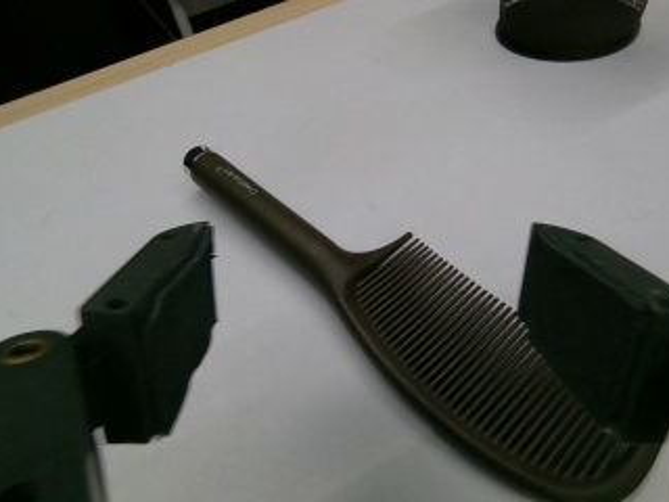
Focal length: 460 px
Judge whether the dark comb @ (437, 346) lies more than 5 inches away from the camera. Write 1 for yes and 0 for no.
1
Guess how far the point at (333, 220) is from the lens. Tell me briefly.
In this image, the depth of the point at (333, 220) is roughly 20.9 centimeters.
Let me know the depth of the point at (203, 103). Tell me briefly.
The estimated depth of the point at (203, 103) from the camera is 29.9 centimeters.
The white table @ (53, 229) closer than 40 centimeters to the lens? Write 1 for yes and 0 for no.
1
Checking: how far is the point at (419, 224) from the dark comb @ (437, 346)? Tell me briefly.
Between the point at (419, 224) and the dark comb @ (437, 346), the distance is 6.2 centimeters.
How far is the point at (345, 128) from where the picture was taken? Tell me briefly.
From the viewpoint of this photo, the point at (345, 128) is 25.6 centimeters away.
